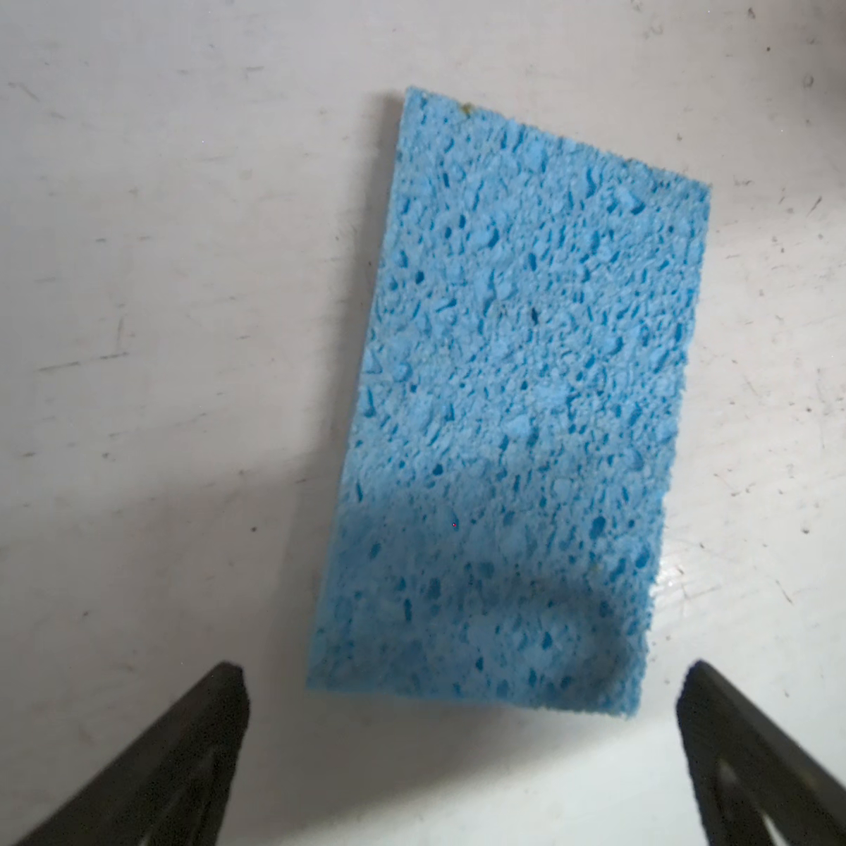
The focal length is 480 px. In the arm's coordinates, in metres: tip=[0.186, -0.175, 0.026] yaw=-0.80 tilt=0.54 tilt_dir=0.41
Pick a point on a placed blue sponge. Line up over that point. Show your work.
Placed blue sponge: pixel (492, 568)
Spot straight below the gripper: (446, 667)
Offset right in the picture ≈ 0.010 m
Offset up in the picture ≈ 0.019 m
Picture right, in the arm's axes = (cos(yaw), sin(yaw)) = (cos(-0.80), sin(-0.80)) = (0.697, -0.717)
Picture up, in the arm's axes = (-sin(yaw), cos(yaw)) = (0.717, 0.697)
Move = offset right × picture right + offset up × picture up = 0.010 × (0.697, -0.717) + 0.019 × (0.717, 0.697) = (0.021, 0.006) m
Target = tip + move = (0.186, -0.175) + (0.021, 0.006) = (0.207, -0.169) m
Length of the move = √(0.021² + 0.006²) = 0.022 m
Lined up to begin with (within 0.02 m)? 0.022 ≥ 0.02, so no
